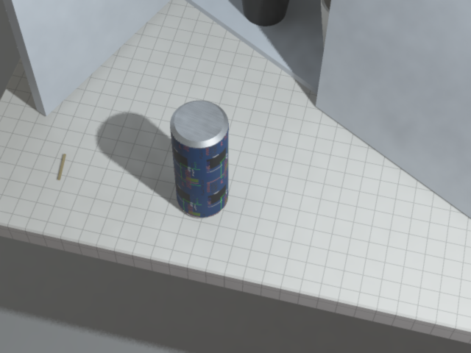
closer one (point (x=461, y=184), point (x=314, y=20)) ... point (x=461, y=184)
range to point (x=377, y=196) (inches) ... 34.8
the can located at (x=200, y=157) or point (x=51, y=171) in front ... can located at (x=200, y=157)
